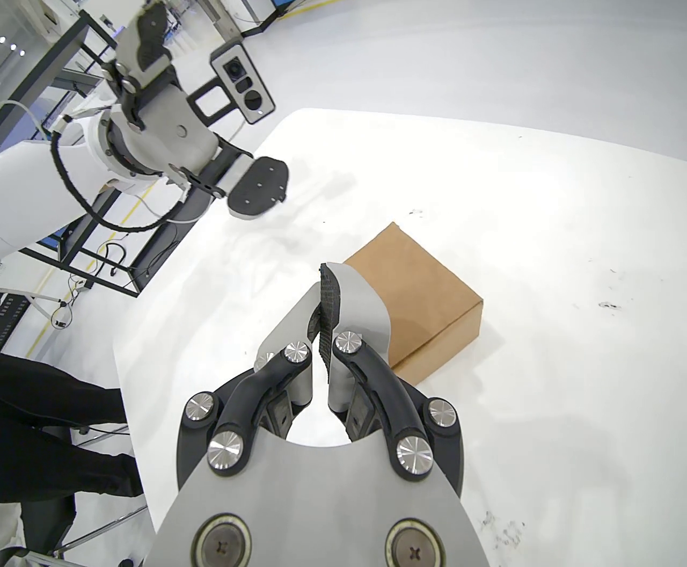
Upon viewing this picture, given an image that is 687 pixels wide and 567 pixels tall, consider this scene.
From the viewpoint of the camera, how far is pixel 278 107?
1940 millimetres

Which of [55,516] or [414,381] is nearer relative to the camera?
[414,381]

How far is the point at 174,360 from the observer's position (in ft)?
1.237

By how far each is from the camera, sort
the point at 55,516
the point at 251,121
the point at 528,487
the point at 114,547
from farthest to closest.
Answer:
the point at 114,547
the point at 55,516
the point at 251,121
the point at 528,487

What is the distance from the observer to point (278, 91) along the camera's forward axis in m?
2.063

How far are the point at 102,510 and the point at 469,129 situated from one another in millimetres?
1995

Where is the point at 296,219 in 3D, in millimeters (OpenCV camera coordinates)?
(-43, -84, 367)

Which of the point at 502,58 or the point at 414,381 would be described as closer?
the point at 414,381

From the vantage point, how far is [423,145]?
0.303m

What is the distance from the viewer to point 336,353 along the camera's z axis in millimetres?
83

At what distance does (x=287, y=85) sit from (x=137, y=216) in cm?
177.1

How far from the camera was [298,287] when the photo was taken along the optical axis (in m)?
0.316

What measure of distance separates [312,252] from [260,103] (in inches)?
6.61

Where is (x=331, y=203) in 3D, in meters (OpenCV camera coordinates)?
(0.007, -0.100, 0.344)

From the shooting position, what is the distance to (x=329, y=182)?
36.1 cm

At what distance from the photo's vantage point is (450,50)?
1.278m

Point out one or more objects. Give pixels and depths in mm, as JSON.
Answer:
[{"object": "carton", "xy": [429, 289], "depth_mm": 168}]

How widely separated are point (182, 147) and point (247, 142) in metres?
2.021
